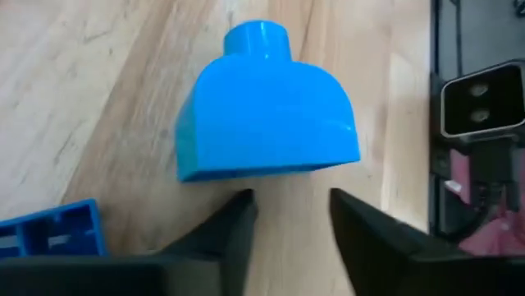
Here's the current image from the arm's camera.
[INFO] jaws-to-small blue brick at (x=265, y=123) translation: left 1.0 cm, up 3.8 cm, back 2.8 cm
